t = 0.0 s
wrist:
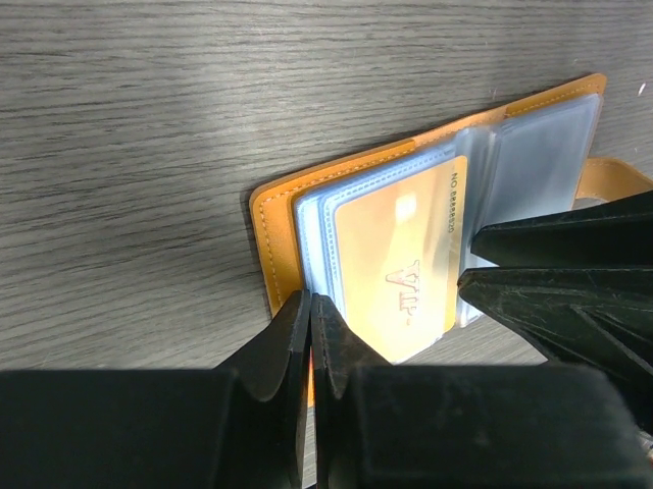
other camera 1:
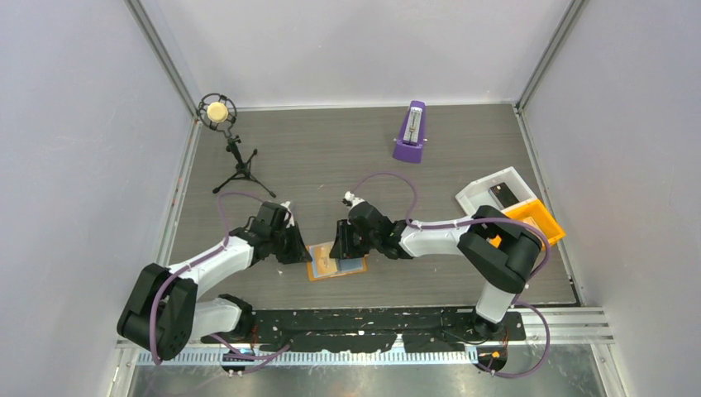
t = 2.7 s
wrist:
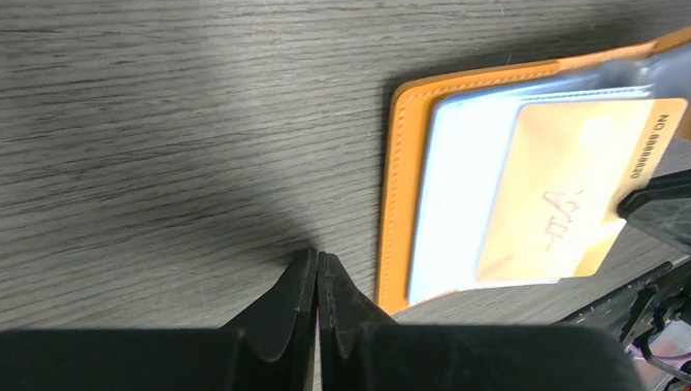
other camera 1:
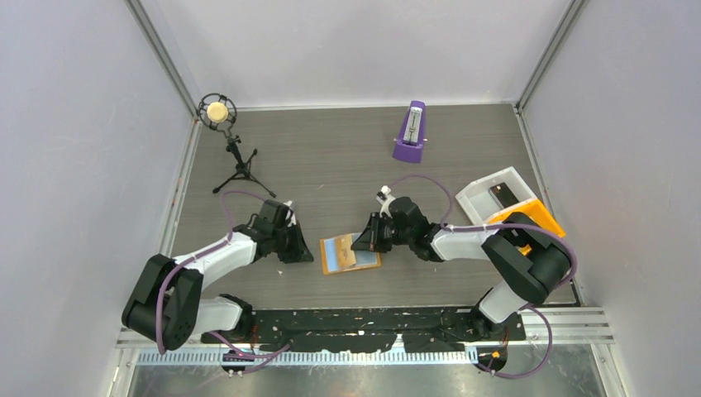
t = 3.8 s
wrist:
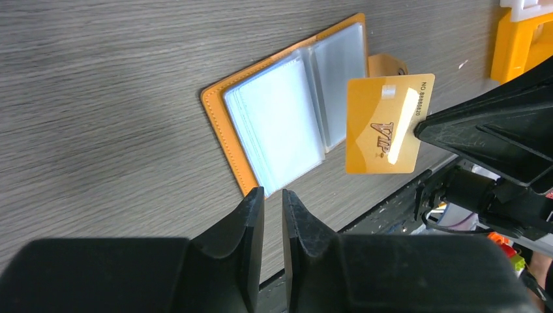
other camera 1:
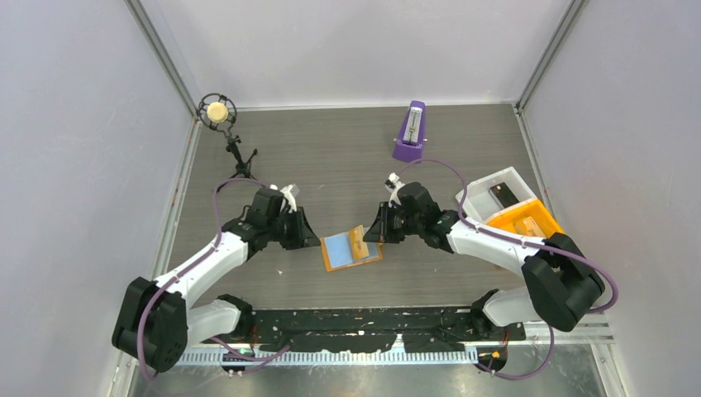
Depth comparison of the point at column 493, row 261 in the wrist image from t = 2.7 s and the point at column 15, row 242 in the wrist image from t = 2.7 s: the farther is the point at column 493, row 261 in the wrist image from t = 2.7 s.
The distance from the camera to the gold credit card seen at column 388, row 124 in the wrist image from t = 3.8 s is 19.6 cm.
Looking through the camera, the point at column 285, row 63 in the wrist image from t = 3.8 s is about 20.0 cm away.
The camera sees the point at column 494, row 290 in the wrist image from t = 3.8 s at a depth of 3.0 cm.
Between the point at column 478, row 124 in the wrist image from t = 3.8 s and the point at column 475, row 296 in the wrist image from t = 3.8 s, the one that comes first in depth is the point at column 475, row 296 in the wrist image from t = 3.8 s.
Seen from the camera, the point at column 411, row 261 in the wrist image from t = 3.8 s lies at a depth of 3.2 cm.
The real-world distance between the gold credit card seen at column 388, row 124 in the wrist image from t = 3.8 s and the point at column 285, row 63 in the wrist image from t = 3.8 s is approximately 8.4 cm.
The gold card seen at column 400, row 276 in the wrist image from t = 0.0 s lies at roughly 16.4 cm from the camera.
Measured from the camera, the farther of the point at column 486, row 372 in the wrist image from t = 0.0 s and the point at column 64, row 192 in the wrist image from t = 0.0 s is the point at column 64, row 192 in the wrist image from t = 0.0 s.
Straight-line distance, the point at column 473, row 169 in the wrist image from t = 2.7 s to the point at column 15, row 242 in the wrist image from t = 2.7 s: 13.1 cm.
